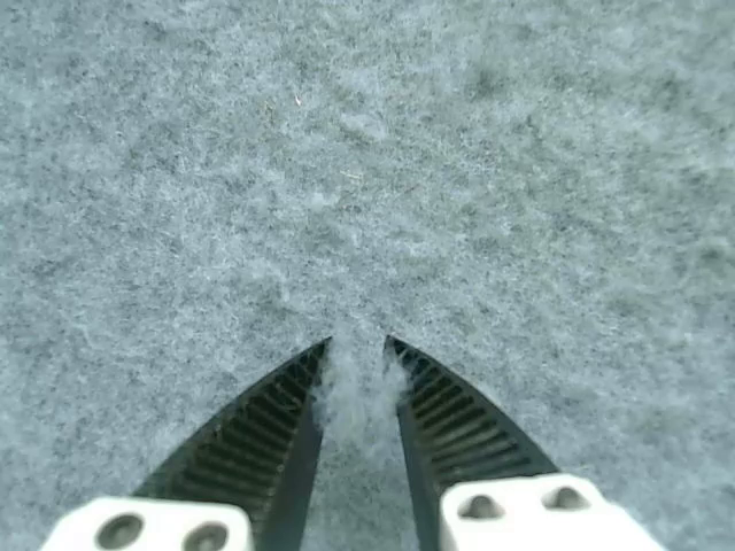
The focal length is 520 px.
**Question:** I'd like the distance from the camera to point (361, 270).
**Answer:** 13.6 cm

**Question:** Point (67, 444) — depth?
**Answer:** 14.1 cm

**Question:** What depth would a depth sensor at the camera report for point (495, 22)?
**Answer:** 13.7 cm

**Question:** Depth to point (345, 510), please.
**Answer:** 13.2 cm

